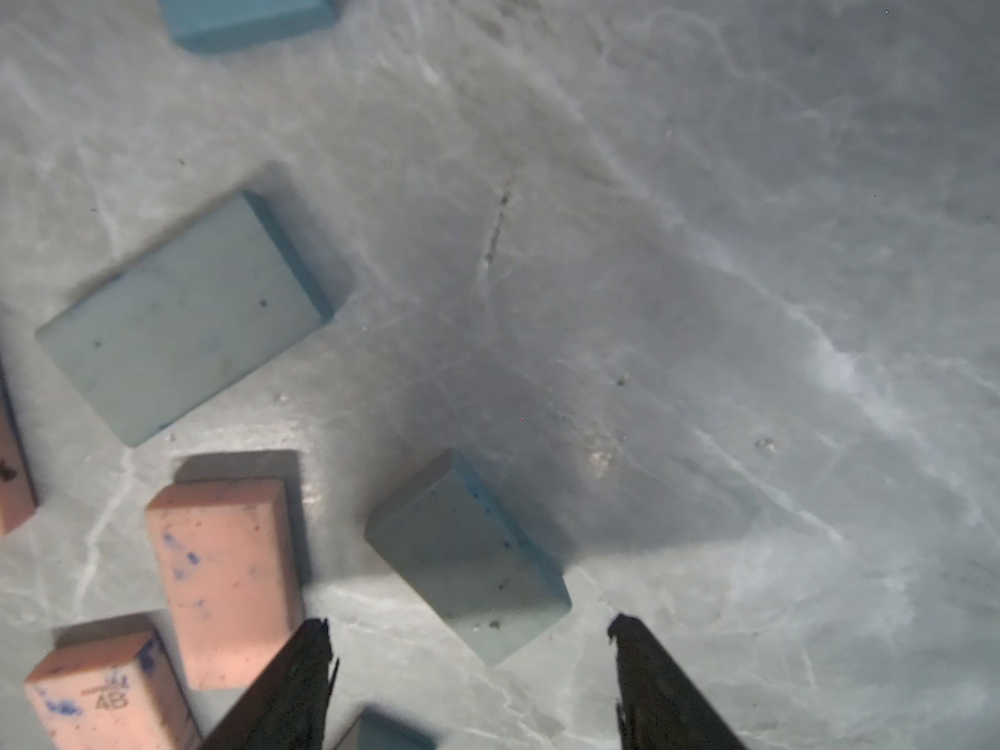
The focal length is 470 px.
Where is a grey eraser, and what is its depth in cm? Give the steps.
Position in the image: (463, 556)
Opposite edges: (425, 601), (515, 522)
Size in pixels = √((515 - 425)² + (601 - 522)²) = 120 px
Actual size ≈ 2.6 cm
Distance from the camera = focal length · actual size / size in pixels = 470 · 2.6 / 120 = 10.2 cm
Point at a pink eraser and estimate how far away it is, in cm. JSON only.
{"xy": [228, 579], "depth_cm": 9.8}
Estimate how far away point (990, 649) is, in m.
0.136
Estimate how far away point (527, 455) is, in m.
0.107
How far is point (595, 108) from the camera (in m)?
0.088
